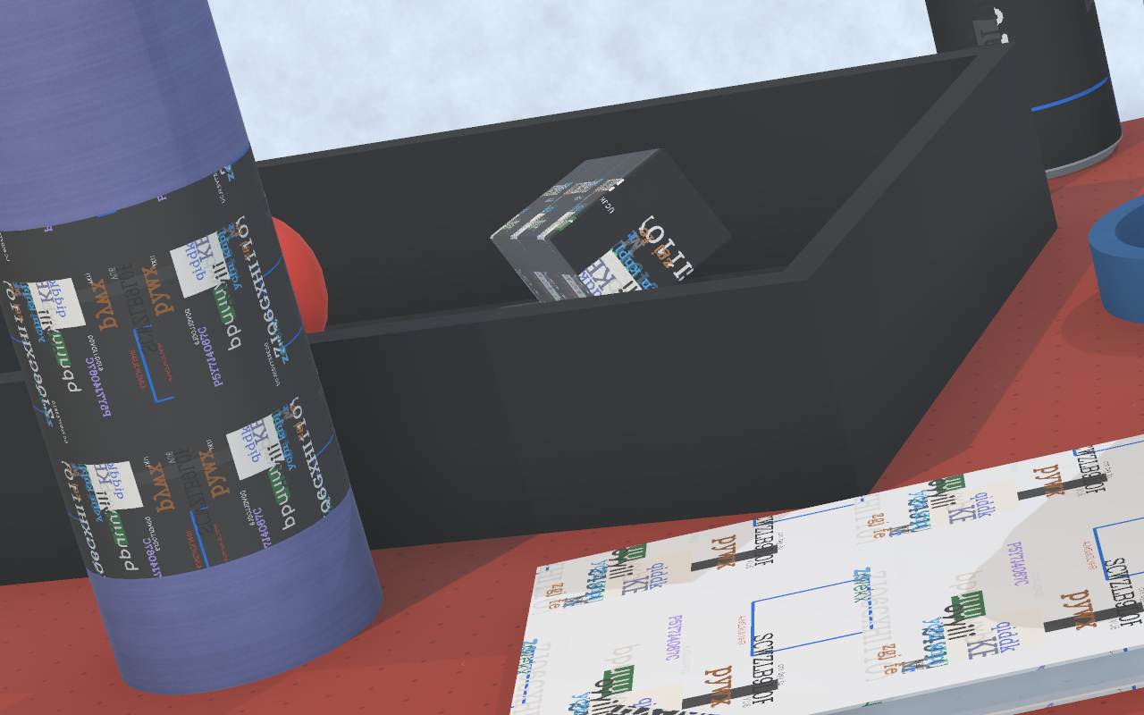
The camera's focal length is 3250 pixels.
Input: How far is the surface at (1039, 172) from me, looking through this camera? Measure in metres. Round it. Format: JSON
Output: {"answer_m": 1.23}
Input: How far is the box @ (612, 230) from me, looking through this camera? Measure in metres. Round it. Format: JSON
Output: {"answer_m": 1.08}
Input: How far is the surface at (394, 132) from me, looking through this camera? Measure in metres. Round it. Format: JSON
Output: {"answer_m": 4.05}
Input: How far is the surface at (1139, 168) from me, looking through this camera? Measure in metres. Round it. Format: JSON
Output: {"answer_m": 1.29}
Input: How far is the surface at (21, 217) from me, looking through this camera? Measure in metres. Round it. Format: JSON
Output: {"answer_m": 0.97}
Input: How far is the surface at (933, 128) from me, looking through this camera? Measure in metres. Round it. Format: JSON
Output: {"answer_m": 1.13}
